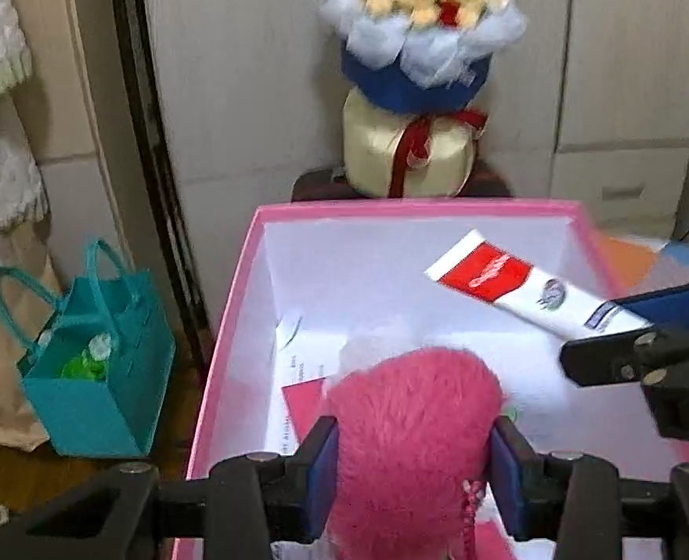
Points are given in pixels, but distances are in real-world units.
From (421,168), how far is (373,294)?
1.458 feet

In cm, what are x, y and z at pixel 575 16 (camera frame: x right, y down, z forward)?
(39.5, -46.9, 89.8)

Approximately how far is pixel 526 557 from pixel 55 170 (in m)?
1.119

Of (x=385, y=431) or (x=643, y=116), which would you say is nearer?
(x=385, y=431)

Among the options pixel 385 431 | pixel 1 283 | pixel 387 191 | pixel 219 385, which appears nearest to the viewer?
pixel 385 431

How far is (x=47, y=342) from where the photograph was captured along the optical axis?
3.021 ft

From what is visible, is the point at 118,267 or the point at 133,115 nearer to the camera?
the point at 133,115

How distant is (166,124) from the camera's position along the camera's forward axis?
0.946 meters

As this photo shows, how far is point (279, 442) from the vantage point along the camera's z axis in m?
0.347

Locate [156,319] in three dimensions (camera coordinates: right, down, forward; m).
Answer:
(-0.354, 0.072, 1.055)

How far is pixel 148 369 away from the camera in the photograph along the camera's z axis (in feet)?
3.243

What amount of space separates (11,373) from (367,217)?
33.01 inches

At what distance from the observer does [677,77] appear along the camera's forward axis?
38.45 inches

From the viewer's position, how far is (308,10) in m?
0.860

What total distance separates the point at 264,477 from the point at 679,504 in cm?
7.6

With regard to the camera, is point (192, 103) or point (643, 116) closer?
point (192, 103)

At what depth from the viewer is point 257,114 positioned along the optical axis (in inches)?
37.67

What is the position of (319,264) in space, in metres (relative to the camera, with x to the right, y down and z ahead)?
(-0.017, -0.010, 0.385)

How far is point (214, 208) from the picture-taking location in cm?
105.2

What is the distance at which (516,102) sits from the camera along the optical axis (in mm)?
990

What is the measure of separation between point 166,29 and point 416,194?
48.2 centimetres

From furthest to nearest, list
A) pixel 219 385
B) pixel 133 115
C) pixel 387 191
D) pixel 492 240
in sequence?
1. pixel 387 191
2. pixel 133 115
3. pixel 492 240
4. pixel 219 385

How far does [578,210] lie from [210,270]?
885mm
